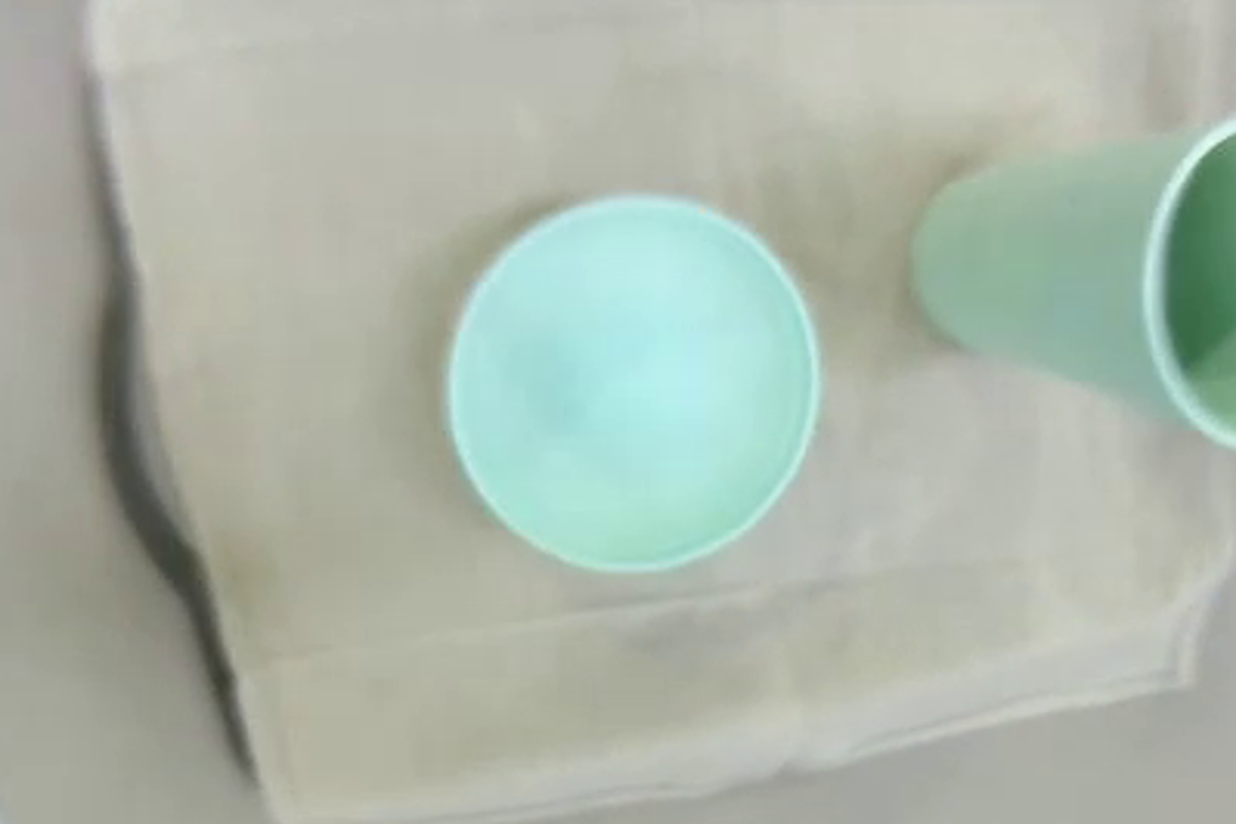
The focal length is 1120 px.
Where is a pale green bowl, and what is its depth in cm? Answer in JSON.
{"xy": [636, 385], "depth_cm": 37.1}
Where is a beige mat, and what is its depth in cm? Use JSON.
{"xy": [667, 627], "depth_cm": 42.6}
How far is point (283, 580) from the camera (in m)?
0.36
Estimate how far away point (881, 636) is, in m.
0.46
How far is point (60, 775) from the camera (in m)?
0.35
